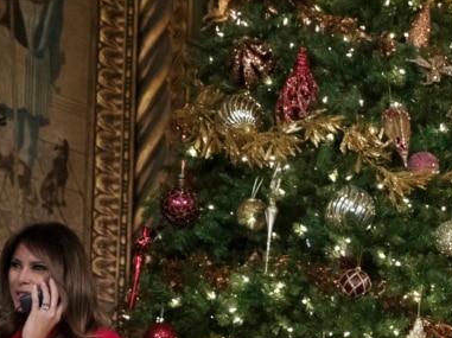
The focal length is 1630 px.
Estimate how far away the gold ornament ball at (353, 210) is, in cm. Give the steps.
Edges: (325, 207), (375, 207)
Physical span ~ 17.1 cm
Apparent span = 375 - 325 = 50 px
Depth = focal length * physical span / apparent span = 1630 * 17.1 / 50 = 557.5 cm
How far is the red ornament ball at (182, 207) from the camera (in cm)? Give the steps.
Edges: (178, 184), (178, 226)
Physical span ~ 14.9 cm
Apparent span = 226 - 184 = 42 px
Depth = focal length * physical span / apparent span = 1630 * 14.9 / 42 = 578.3 cm
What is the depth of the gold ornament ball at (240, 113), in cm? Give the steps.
Edges: (218, 111), (262, 111)
Physical span ~ 15.3 cm
Apparent span = 262 - 218 = 44 px
Depth = focal length * physical span / apparent span = 1630 * 15.3 / 44 = 566.8 cm
